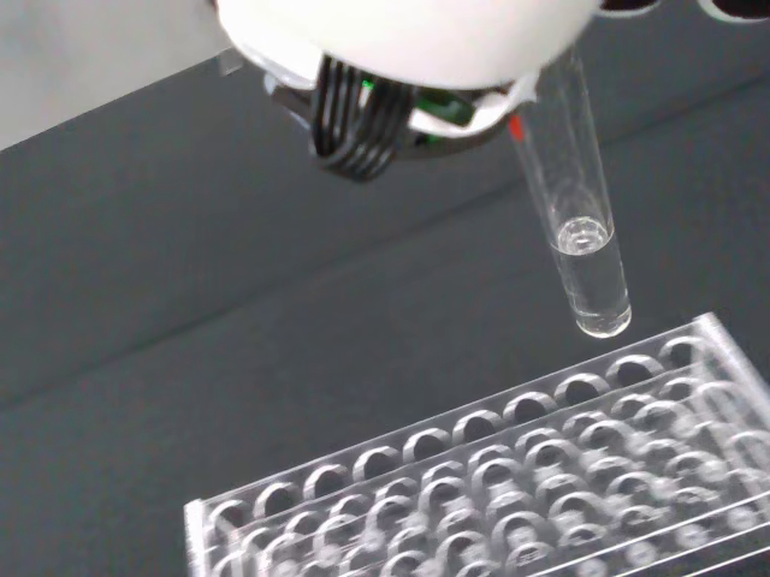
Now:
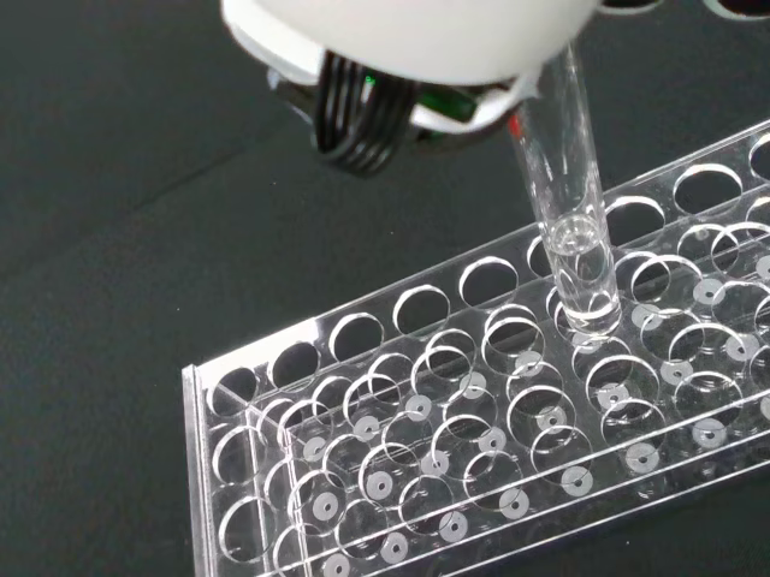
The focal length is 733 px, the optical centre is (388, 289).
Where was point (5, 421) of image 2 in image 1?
[10, 531]
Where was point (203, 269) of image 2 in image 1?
[198, 406]
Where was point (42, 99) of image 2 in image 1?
[60, 240]
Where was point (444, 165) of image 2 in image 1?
[404, 334]
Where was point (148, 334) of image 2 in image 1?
[145, 461]
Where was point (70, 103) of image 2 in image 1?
[85, 248]
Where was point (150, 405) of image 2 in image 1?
[144, 525]
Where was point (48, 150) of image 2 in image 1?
[63, 288]
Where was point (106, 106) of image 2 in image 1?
[119, 253]
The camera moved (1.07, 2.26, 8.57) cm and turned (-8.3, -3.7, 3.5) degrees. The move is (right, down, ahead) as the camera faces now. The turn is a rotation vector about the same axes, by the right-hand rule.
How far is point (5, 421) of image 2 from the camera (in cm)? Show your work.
In image 1: (10, 531)
Lens distortion: small
With the camera's turn undone = (10, 531) rotated by (8.3, 3.7, -3.5) degrees = (92, 432)
Shift in x = 92 - 5 = 87 px
Pixels from centre = 92 - 388 = -296 px
Depth = (focal length * move right - pixels from centre * move ahead) / shift = (733 * 1.07 - (-296) * 8.57) / 87 = (784.31 - (-2536.72)) / 87 = 3321.03 / 87 = 38.2 cm
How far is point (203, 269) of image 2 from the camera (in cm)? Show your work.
In image 1: (198, 406)
Lens distortion: small
With the camera's turn undone = (198, 406) rotated by (8.3, 3.7, -3.5) degrees = (254, 308)
Shift in x = 254 - 203 = 51 px
Pixels from centre = 254 - 388 = -134 px
Depth = (focal length * move right - pixels from centre * move ahead) / shift = (733 * 1.07 - (-134) * 8.57) / 51 = (784.31 - (-1148.38)) / 51 = 1932.69 / 51 = 37.9 cm
